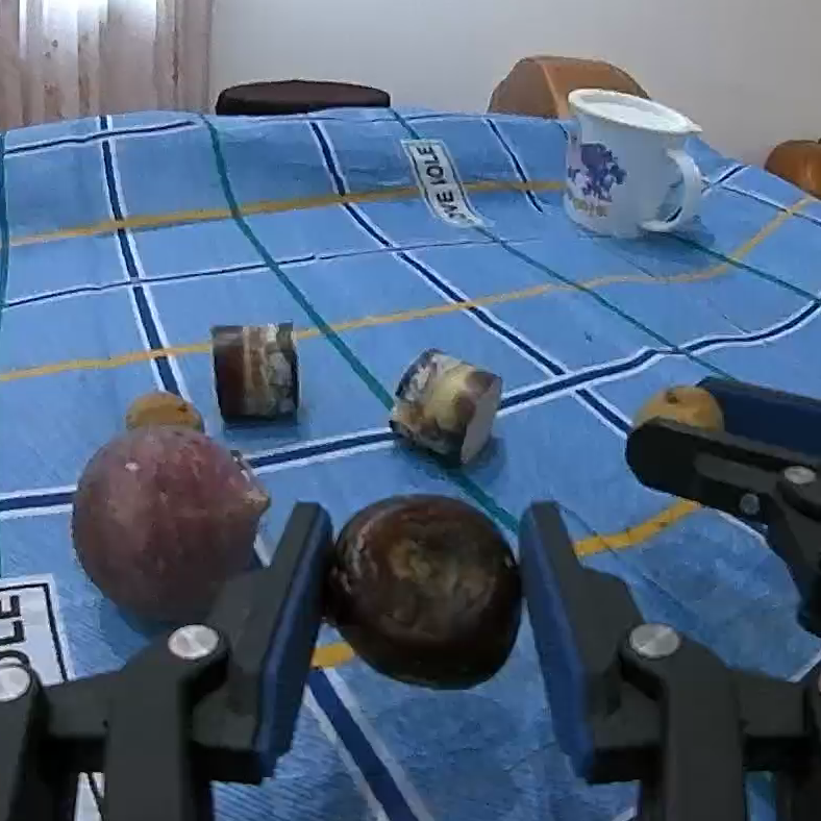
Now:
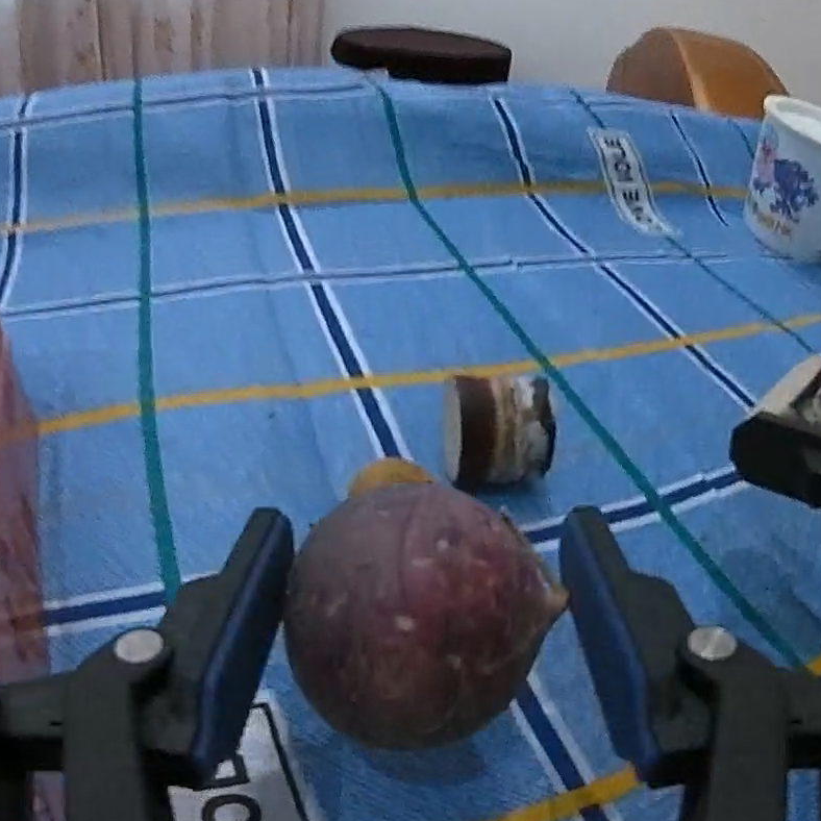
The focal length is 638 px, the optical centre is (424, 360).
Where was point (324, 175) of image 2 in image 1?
[157, 201]
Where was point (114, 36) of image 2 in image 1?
[5, 104]
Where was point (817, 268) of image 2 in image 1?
[637, 241]
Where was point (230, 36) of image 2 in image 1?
[118, 99]
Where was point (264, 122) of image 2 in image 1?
[106, 159]
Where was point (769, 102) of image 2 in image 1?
[575, 96]
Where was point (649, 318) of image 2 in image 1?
[437, 289]
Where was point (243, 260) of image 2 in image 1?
[82, 274]
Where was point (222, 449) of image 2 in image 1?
[40, 407]
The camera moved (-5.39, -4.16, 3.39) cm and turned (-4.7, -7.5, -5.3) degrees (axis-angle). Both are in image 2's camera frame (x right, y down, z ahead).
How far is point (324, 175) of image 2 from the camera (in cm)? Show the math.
Same point in image 1: (157, 201)
Lens distortion: too large to triangulate
Depth ≈ 35.5 cm
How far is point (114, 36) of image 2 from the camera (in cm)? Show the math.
Same point in image 1: (5, 104)
Lens distortion: too large to triangulate
Depth ≈ 118.6 cm
